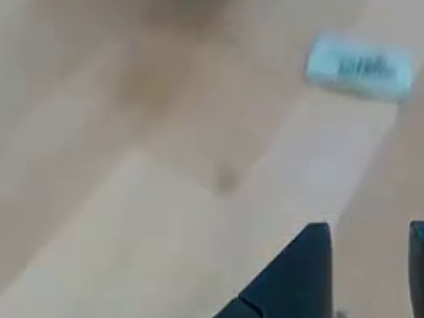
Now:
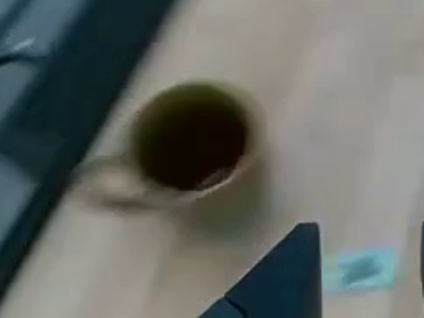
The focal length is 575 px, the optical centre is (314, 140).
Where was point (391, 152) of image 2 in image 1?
out of view
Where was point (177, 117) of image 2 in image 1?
out of view
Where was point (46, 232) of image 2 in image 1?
out of view
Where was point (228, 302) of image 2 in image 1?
on the gripper
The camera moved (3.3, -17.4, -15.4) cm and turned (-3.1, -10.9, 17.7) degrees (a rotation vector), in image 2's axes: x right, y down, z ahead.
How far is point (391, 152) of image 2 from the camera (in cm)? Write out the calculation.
In image 1: out of view, so can't triangulate
Depth by eye ≈ 51.1 cm
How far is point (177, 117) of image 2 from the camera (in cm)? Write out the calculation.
In image 1: out of view, so can't triangulate
Depth by eye ≈ 44.2 cm
